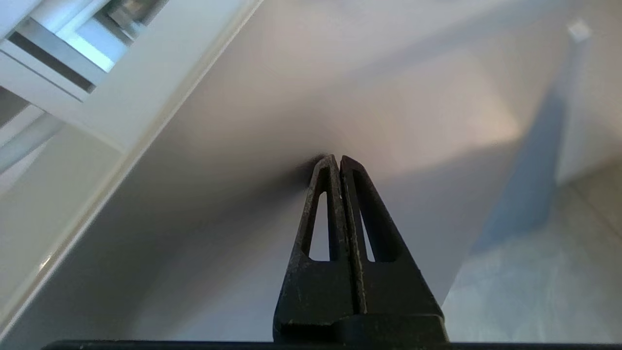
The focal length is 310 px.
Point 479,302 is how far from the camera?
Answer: 1.018 meters
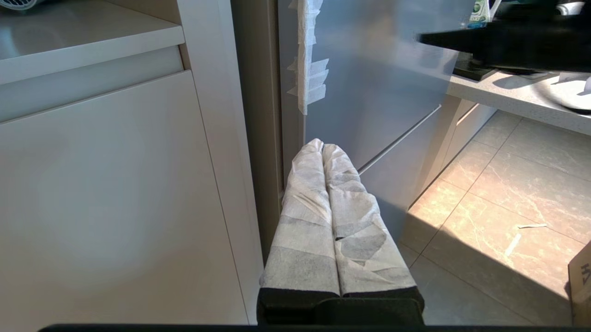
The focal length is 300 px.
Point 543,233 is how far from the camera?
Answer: 1.519 meters
